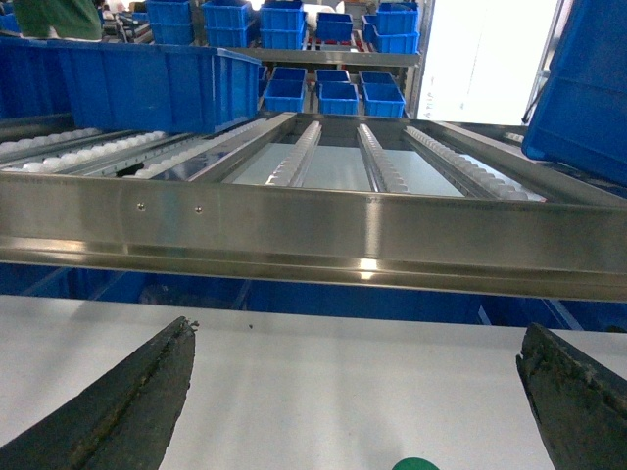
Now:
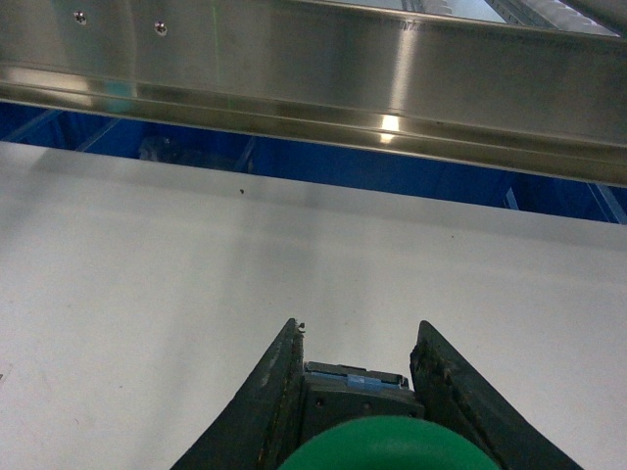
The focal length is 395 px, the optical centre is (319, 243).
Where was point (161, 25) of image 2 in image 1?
[199, 208]
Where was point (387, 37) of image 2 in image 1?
[357, 208]
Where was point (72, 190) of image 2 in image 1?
[107, 334]
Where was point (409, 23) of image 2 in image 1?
[372, 199]
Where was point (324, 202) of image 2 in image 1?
[321, 330]
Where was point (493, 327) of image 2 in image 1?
[476, 427]
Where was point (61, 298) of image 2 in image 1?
hidden
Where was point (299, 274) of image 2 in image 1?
[305, 393]
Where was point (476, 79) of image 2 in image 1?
[425, 231]
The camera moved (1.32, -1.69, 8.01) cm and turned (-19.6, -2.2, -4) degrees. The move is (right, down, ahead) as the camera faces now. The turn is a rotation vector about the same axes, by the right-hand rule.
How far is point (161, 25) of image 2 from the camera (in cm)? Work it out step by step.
Same point in image 1: (199, 208)
Lens distortion: small
Corrected for the turn = (199, 208) rotated by (19.6, 2.2, 4) degrees = (212, 54)
Shift in x = 212 - 161 = 51 px
Pixels from centre = 212 - 319 = -107 px
Depth = (focal length × move right - pixels from centre × move ahead) / shift = (395 × 1.32 - (-107) × 8.01) / 51 = (521.4 - (-857.07)) / 51 = 1378.47 / 51 = 27.0 cm
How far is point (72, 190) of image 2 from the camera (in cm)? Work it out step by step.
Same point in image 1: (107, 334)
Lens distortion: small
Corrected for the turn = (107, 334) rotated by (19.6, 2.2, 4) degrees = (128, 183)
Shift in x = 128 - 72 = 56 px
Pixels from centre = 128 - 319 = -191 px
Depth = (focal length × move right - pixels from centre × move ahead) / shift = (395 × 1.32 - (-191) × 8.01) / 56 = (521.4 - (-1529.91)) / 56 = 2051.31 / 56 = 36.6 cm
